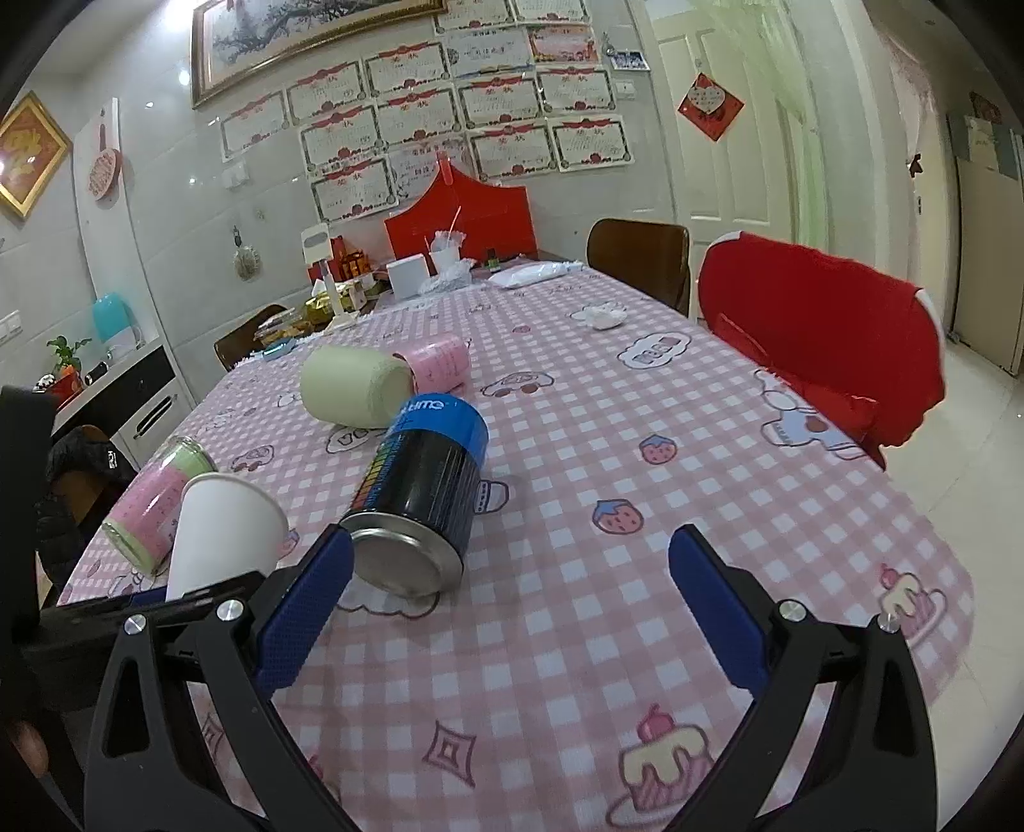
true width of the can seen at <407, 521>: 5.7 centimetres
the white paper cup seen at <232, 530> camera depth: 15.7 centimetres
